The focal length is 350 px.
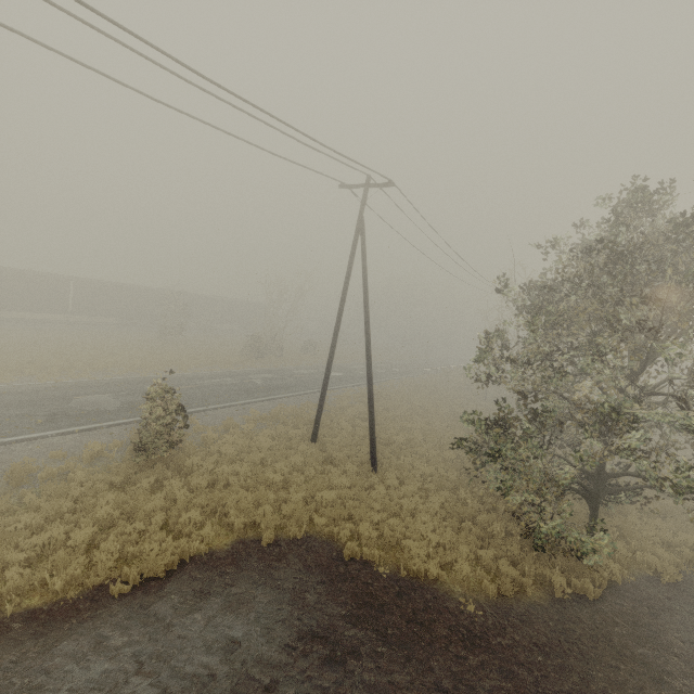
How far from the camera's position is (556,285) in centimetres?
1220

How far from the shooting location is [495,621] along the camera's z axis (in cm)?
833

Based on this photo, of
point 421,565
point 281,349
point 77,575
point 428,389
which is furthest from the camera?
point 281,349

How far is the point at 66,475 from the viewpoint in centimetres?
1112

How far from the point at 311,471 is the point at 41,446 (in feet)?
32.2

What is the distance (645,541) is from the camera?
1206cm

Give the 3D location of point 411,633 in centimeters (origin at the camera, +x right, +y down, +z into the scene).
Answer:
(143, 634, 768)

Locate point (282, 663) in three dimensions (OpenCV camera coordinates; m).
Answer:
(-1.24, 6.07, 6.66)

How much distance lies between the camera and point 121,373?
75.9 feet

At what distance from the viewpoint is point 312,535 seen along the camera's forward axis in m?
10.4

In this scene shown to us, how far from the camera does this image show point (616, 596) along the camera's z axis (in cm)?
983

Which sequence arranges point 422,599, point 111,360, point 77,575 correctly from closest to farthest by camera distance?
point 77,575 → point 422,599 → point 111,360

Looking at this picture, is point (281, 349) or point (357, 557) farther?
point (281, 349)

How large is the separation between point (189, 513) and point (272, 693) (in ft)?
15.9

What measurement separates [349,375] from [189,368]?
47.1 ft

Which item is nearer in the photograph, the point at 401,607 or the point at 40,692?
the point at 40,692

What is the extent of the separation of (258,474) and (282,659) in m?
5.83

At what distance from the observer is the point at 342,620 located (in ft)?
25.4

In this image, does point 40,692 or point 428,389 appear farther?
point 428,389

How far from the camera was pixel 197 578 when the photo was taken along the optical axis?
27.1ft

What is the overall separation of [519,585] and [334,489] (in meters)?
6.28

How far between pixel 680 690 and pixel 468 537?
16.5ft

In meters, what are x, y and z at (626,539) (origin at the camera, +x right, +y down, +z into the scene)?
(10.07, 6.94, 12.52)
